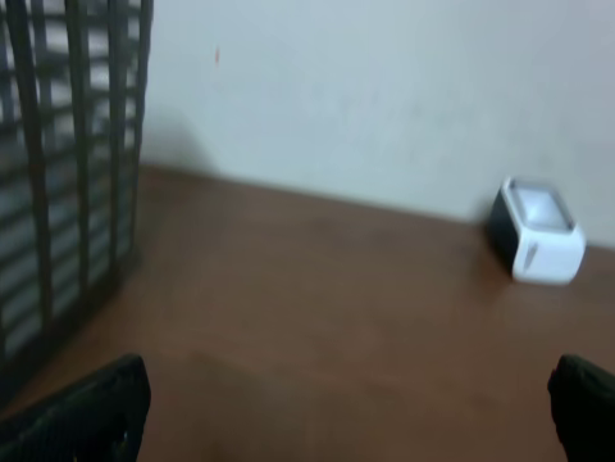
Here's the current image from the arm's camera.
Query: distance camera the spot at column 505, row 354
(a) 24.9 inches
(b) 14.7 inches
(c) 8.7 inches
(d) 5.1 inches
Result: (b) 14.7 inches
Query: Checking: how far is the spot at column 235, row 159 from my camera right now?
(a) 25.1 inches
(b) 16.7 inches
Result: (a) 25.1 inches
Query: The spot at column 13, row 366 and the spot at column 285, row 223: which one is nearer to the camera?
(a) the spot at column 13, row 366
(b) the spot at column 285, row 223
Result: (a) the spot at column 13, row 366
